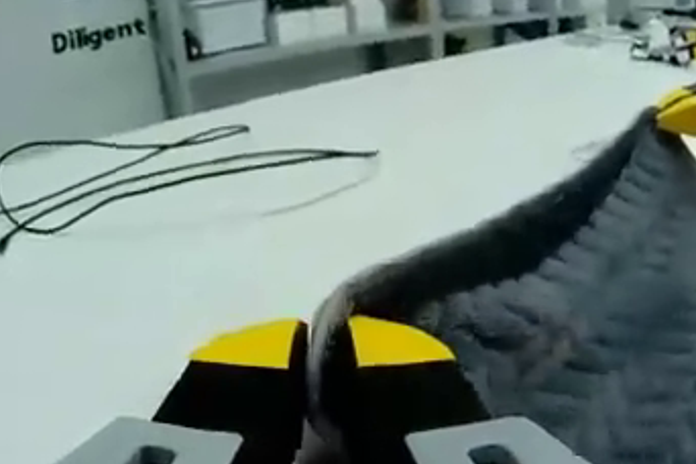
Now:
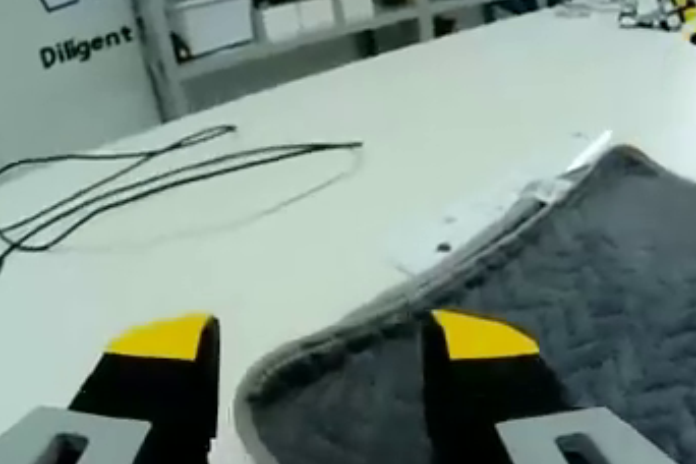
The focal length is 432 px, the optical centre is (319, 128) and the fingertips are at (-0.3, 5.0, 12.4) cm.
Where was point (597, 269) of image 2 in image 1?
[600, 283]
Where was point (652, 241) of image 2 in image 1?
[653, 260]
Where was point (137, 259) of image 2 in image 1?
[149, 250]
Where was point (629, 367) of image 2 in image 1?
[632, 378]
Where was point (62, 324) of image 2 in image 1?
[69, 309]
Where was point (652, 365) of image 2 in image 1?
[653, 378]
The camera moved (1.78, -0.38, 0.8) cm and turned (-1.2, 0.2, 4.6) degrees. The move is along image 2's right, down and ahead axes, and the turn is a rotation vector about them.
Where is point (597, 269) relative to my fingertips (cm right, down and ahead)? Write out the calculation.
In image 1: (600, 283)
Lens distortion: too large to triangulate
Depth by eye ≈ 19.9 cm
Right of the camera ≈ 15.8 cm
Down from the camera ≈ 8.0 cm
Offset = (right, down, depth) - fingertips = (15.8, 8.0, 19.9) - (-0.3, 5.0, 12.4) = (16.1, 3.0, 7.5) cm
Between the fingers? no
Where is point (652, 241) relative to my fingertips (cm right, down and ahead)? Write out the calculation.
In image 1: (653, 260)
Lens distortion: too large to triangulate
Depth by eye ≈ 19.8 cm
Right of the camera ≈ 20.2 cm
Down from the camera ≈ 6.8 cm
Offset = (right, down, depth) - fingertips = (20.2, 6.8, 19.8) - (-0.3, 5.0, 12.4) = (20.5, 1.8, 7.4) cm
Between the fingers? no
